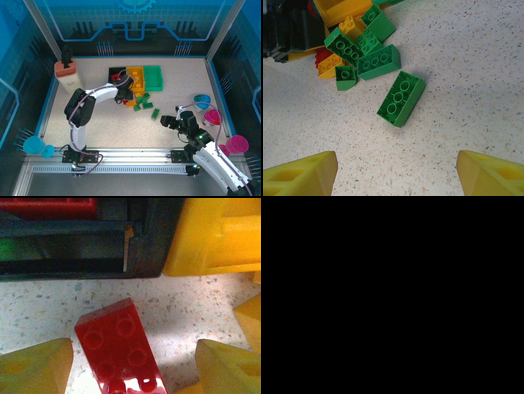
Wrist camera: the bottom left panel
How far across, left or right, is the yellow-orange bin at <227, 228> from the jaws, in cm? Taken left-right from the claw, the yellow-orange bin at <227, 228> is located 3.1 cm to the right.
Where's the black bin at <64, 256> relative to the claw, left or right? Measured against the claw, the black bin at <64, 256> lies left.
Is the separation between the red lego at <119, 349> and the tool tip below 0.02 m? yes
